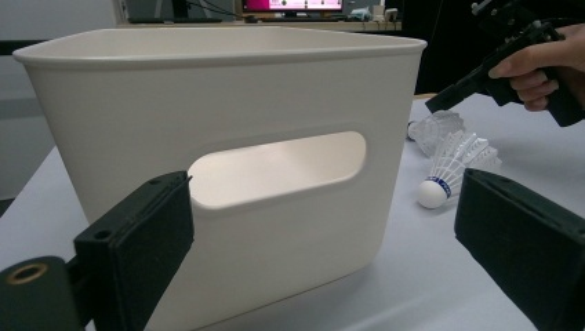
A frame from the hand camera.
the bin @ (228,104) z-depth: 4 inches.
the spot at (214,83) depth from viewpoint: 4 inches.
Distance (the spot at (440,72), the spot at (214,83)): 59 inches.
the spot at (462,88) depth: 14 inches.
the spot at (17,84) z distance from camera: 44 inches.
